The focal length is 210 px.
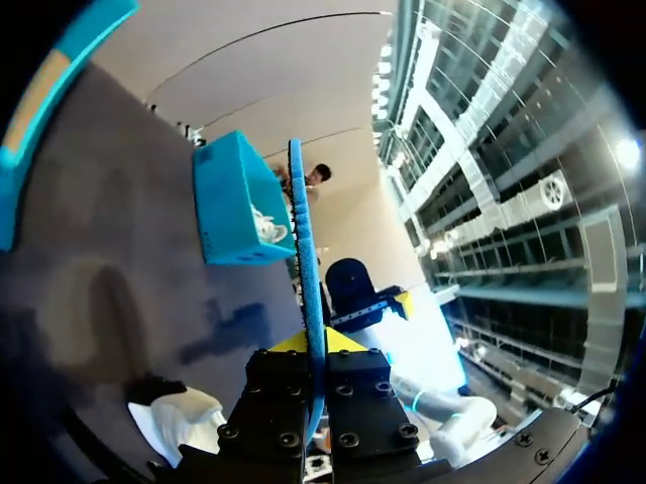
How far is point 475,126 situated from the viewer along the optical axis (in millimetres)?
2890

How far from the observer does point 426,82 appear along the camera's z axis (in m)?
3.66

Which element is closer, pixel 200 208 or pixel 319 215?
pixel 200 208

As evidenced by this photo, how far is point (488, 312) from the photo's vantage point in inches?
182.87

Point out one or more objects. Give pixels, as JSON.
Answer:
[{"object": "shoe", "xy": [177, 417]}, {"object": "insole", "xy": [305, 273]}]

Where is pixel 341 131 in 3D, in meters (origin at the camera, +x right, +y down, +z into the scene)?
(0.235, -1.323, 2.185)

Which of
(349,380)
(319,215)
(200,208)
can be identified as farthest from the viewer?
(319,215)

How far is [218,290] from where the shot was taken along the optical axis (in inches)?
17.15

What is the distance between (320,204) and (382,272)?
1157mm

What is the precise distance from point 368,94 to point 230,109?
4.363 ft

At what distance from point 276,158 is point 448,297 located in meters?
6.33

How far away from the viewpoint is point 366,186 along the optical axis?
108.41 inches

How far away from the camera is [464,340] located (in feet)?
18.65

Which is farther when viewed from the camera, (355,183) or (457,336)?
(457,336)

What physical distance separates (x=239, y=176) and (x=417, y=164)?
6.81 metres

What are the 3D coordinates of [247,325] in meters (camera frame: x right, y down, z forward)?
(-0.191, 0.204, 0.507)

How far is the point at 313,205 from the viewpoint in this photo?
271.4 cm

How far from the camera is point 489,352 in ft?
14.87
